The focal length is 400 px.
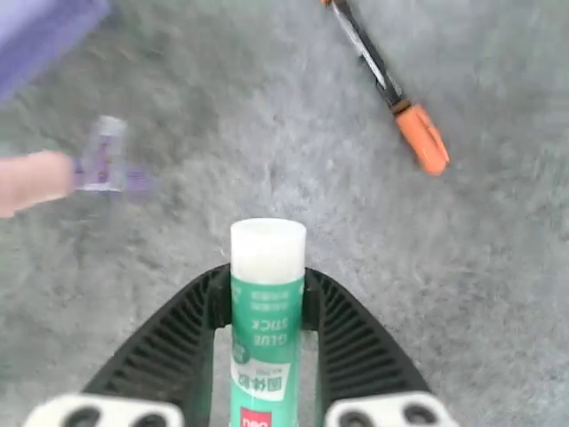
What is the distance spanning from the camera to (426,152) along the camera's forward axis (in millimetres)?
234

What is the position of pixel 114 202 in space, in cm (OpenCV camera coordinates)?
(-10.9, -0.7, 24.5)

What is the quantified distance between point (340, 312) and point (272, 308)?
0.064ft

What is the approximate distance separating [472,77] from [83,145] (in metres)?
0.232

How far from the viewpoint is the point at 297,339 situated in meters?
0.120

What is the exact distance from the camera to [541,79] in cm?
23.5

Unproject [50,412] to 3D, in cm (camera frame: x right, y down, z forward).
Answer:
(-4.2, 3.4, 6.9)

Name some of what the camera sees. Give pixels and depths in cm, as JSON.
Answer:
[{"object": "glue stick", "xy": [267, 253], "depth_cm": 11.2}, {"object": "orange-capped pen", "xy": [392, 84], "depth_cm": 23.3}]

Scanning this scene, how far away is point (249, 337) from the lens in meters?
0.117

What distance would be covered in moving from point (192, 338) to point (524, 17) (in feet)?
0.816

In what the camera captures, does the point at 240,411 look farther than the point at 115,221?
No

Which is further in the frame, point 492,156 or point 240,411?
point 492,156

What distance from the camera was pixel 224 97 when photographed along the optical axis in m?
0.235

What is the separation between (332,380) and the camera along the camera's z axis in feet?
0.283

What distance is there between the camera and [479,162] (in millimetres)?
243

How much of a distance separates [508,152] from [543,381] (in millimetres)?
154

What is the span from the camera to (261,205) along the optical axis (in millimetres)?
246
